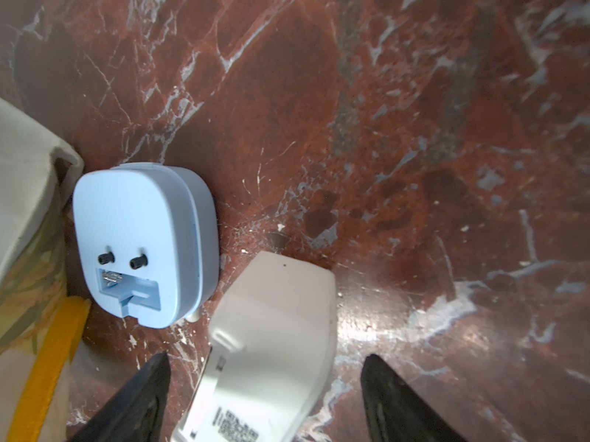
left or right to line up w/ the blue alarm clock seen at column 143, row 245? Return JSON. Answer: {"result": "left"}
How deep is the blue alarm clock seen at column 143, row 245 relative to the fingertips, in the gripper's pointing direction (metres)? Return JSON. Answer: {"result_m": 0.054}
